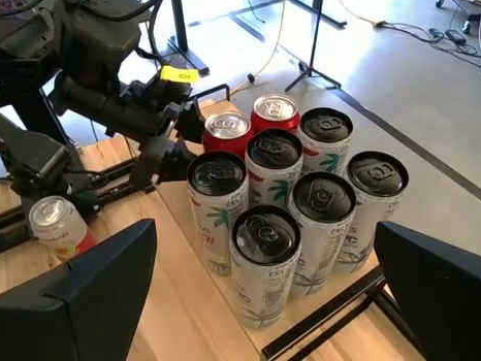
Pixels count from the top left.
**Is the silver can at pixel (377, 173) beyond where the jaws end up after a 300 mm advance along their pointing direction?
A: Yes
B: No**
B

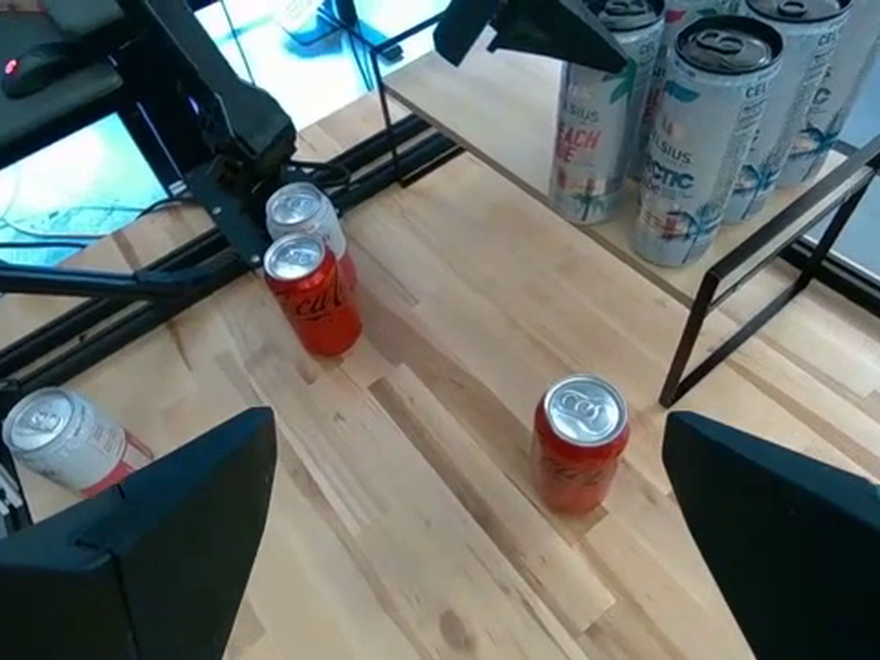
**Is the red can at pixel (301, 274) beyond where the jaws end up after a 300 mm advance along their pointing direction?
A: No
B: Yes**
B

